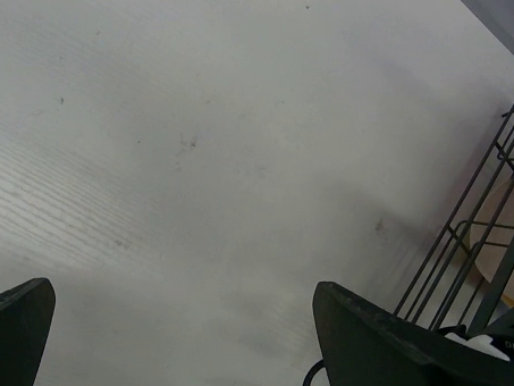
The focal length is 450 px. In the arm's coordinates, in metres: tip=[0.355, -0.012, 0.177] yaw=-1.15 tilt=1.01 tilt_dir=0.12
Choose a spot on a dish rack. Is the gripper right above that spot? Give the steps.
Dish rack: at (447, 298)
Spot straight below the gripper: (90, 274)
Error right in the image ~ 0.320 m
Error up in the image ~ -0.023 m
Image right, in the arm's axes = (cos(yaw), sin(yaw)) = (cos(-1.15), sin(-1.15)) = (0.408, -0.913)
Image up, in the arm's axes = (-sin(yaw), cos(yaw)) = (0.913, 0.408)
Move = error right * image right + error up * image up = 0.320 * (0.408, -0.913) + (-0.023) * (0.913, 0.408) = (0.110, -0.302) m
Target = tip + move = (0.355, -0.012) + (0.110, -0.302) = (0.465, -0.314) m
Distance to move = sqrt(0.110**2 + (-0.302)**2) = 0.321 m
Lined up (within 0.02 m)? 0.321 >= 0.02, so no
